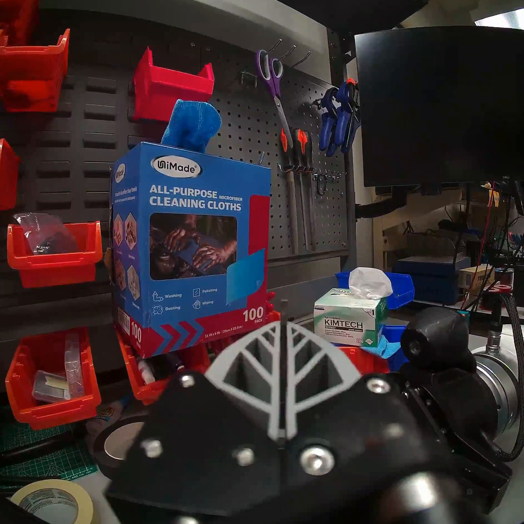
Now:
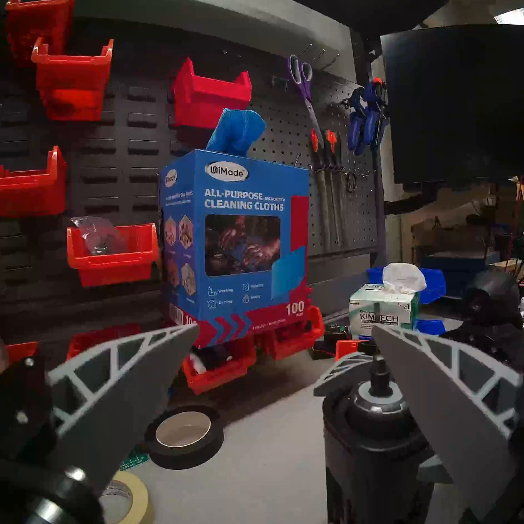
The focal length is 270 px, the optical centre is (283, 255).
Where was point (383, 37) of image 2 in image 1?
[357, 37]
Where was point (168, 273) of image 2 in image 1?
[116, 275]
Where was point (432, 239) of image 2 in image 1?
[404, 243]
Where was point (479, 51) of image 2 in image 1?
[455, 53]
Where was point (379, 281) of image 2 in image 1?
[346, 286]
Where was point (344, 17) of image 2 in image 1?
[322, 16]
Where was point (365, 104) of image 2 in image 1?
[338, 105]
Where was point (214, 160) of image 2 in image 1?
[162, 154]
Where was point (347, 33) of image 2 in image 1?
[324, 32]
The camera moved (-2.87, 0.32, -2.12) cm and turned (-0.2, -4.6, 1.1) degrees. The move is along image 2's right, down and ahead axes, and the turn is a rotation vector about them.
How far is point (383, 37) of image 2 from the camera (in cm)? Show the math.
Match in image 1: (357, 37)
Lens distortion: too large to triangulate
Estimated depth ~ 55.9 cm
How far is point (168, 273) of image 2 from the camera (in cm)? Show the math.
Match in image 1: (116, 275)
Lens distortion: too large to triangulate
Estimated depth ~ 38.9 cm
